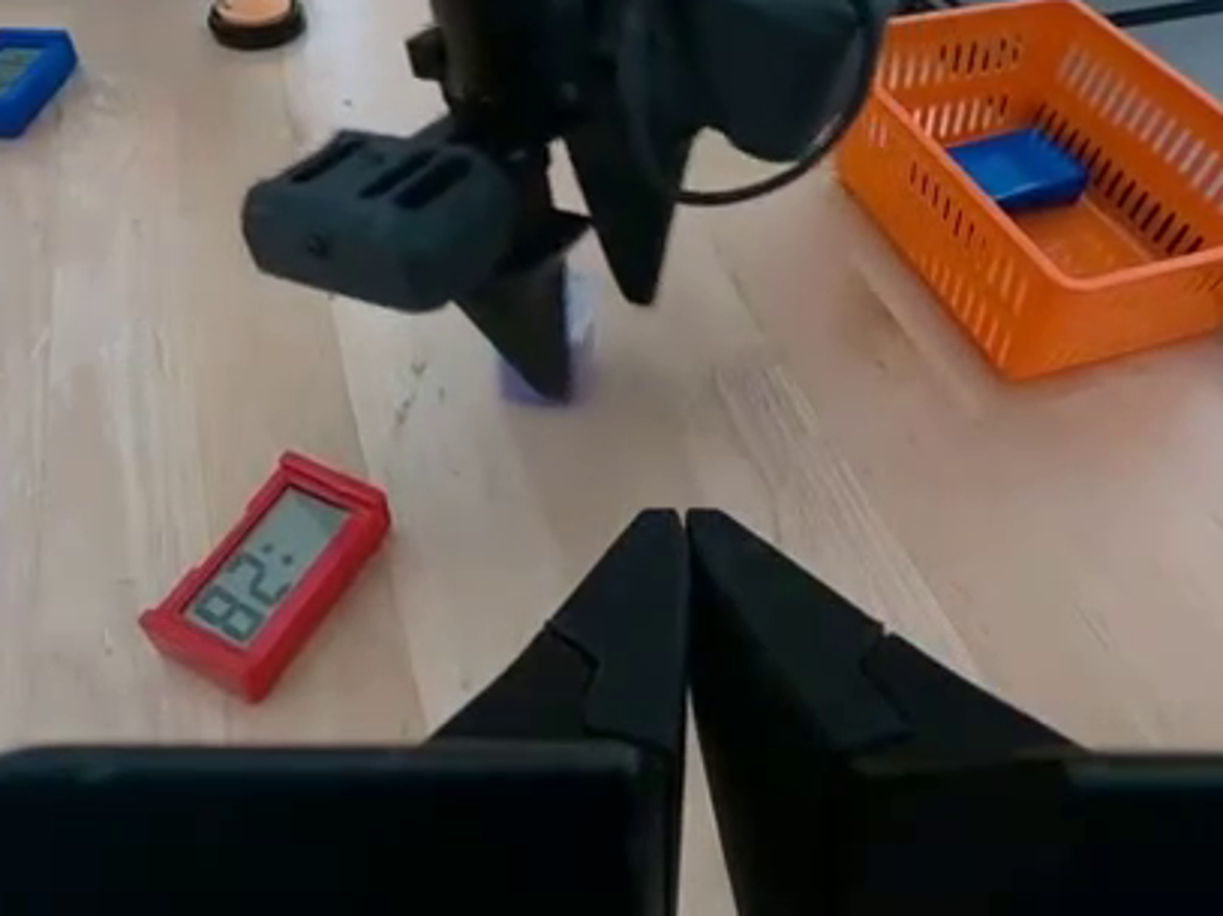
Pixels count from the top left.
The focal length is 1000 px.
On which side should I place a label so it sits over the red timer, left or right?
left
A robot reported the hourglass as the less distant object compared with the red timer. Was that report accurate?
no
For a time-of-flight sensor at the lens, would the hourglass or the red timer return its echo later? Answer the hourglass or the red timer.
the hourglass
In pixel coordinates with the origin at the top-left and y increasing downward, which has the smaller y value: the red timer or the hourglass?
the hourglass
